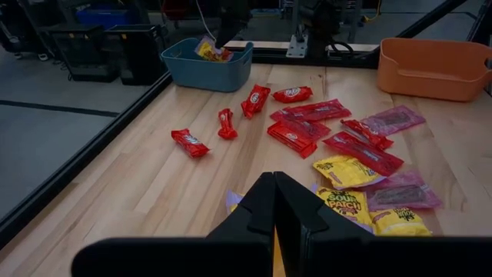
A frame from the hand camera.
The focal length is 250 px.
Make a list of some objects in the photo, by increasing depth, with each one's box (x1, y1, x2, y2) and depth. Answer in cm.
1. pink candy bag: [359, 171, 442, 212], 33.8 cm
2. red candy wrapper: [323, 132, 404, 176], 37.3 cm
3. red candy wrapper: [268, 122, 317, 159], 41.4 cm
4. red candy wrapper: [171, 128, 210, 158], 41.7 cm
5. red candy wrapper: [341, 119, 394, 150], 43.5 cm
6. red candy wrapper: [281, 118, 331, 142], 44.6 cm
7. red candy wrapper: [218, 108, 238, 139], 44.8 cm
8. pink candy bag: [361, 105, 425, 136], 46.8 cm
9. red candy wrapper: [271, 99, 351, 121], 49.8 cm
10. red candy wrapper: [241, 85, 271, 119], 51.6 cm
11. red candy wrapper: [273, 86, 313, 103], 52.7 cm
12. orange plastic basket: [377, 38, 492, 102], 55.9 cm
13. blue plastic basket: [161, 38, 253, 92], 56.8 cm
14. blue storage bin: [76, 9, 138, 29], 274.2 cm

